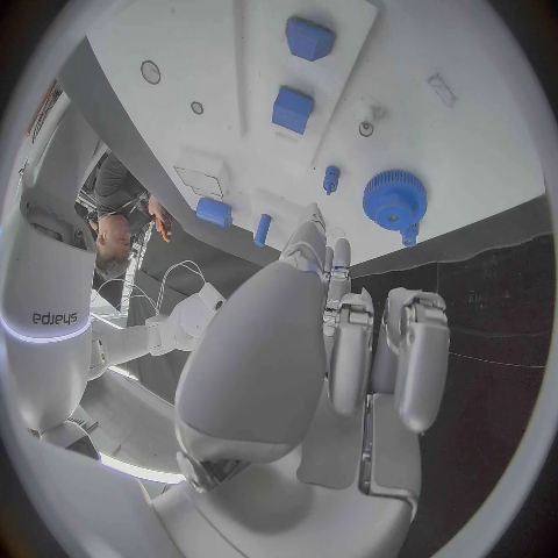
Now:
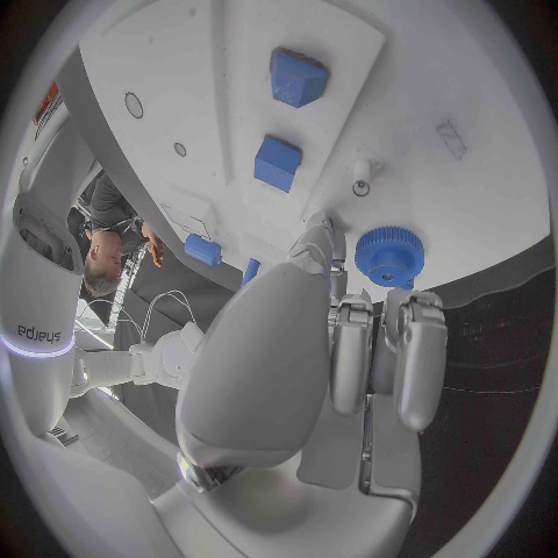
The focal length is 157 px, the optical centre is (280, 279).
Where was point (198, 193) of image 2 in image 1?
[211, 151]
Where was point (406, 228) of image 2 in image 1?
[408, 171]
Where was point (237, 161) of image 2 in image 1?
[252, 114]
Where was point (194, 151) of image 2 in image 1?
[211, 108]
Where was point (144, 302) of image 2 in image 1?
[155, 280]
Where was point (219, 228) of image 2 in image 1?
[230, 186]
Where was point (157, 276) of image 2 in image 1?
[167, 250]
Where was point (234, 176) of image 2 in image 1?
[248, 129]
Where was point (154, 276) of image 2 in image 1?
[163, 251]
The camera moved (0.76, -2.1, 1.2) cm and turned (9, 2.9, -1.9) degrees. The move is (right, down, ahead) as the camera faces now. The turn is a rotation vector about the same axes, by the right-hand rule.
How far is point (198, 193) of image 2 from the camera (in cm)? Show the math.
In image 1: (211, 151)
Lens distortion: too large to triangulate
Depth: about 15.3 cm
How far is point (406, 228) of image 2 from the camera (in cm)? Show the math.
In image 1: (408, 171)
Lens distortion: too large to triangulate
Depth: about 9.5 cm
